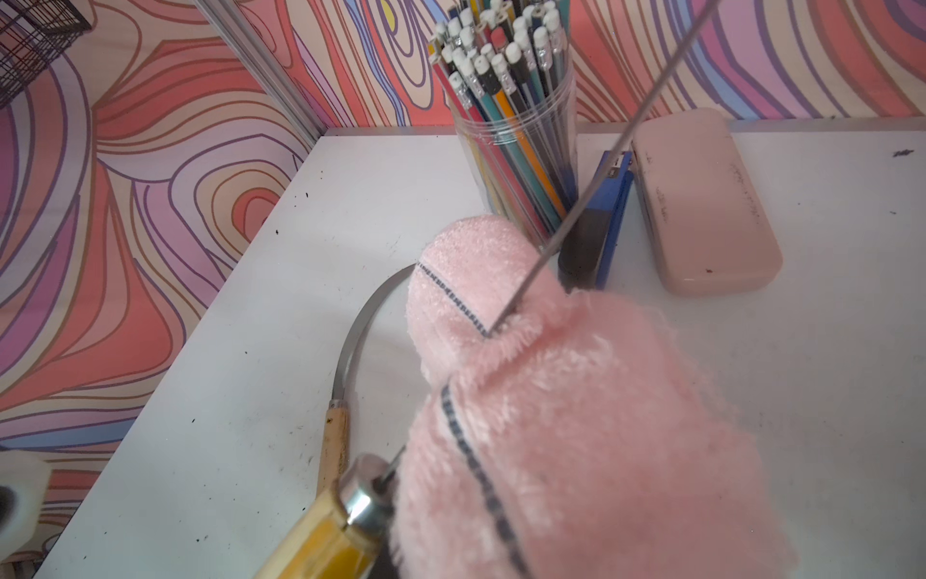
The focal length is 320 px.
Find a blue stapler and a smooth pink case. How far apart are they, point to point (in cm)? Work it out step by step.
Blue stapler: at (601, 216), depth ≈ 26.3 cm
Smooth pink case: at (701, 200), depth ≈ 25.7 cm
Difference in the image plane ≈ 7.8 cm
Depth difference = 26.3 - 25.7 = 0.6 cm
Distance = √(difference in the image plane² + depth difference²) = √(7.8² + 0.6²) = 7.8 cm
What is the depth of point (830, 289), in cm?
22.8
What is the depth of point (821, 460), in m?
0.193
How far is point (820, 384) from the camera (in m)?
0.208
